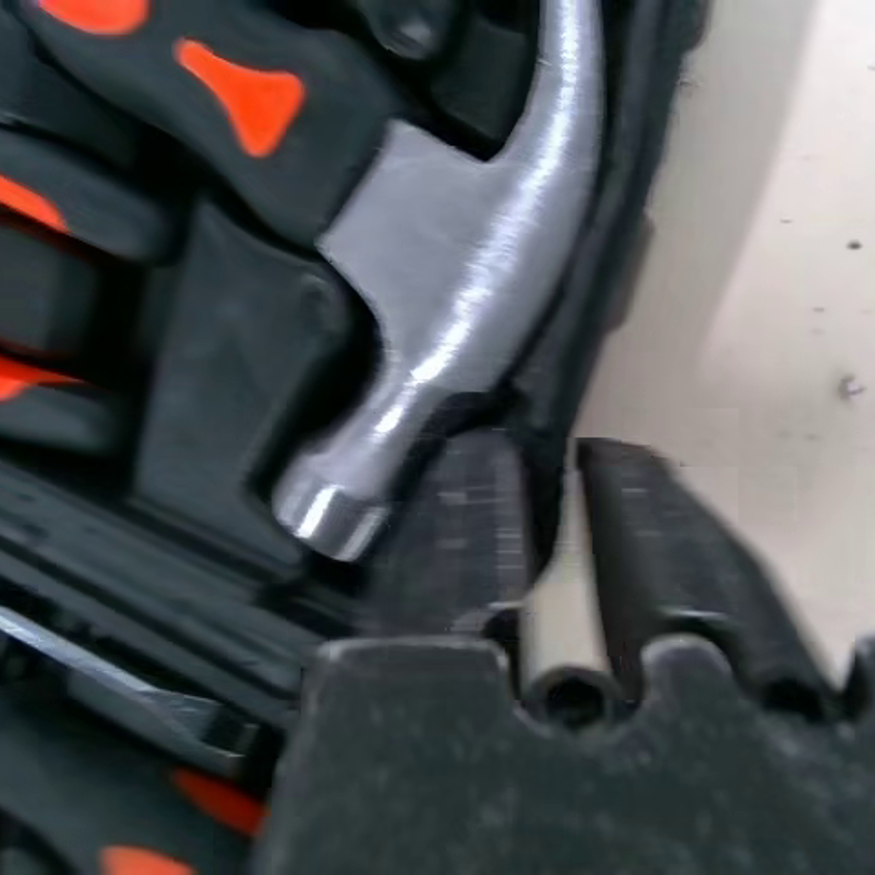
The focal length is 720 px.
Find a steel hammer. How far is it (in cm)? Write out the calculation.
Position in the image: (454, 245)
Opposite edges: (345, 205), (535, 324)
Size in the image = √((535 - 345)² + (324 - 205)²) = 224 px
True size ≈ 3.0 cm
Depth = focal length · true size / size in the image = 720 · 3.0 / 224 = 9.6 cm
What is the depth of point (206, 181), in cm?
11.0
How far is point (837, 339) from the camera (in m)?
0.112
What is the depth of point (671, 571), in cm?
7.0
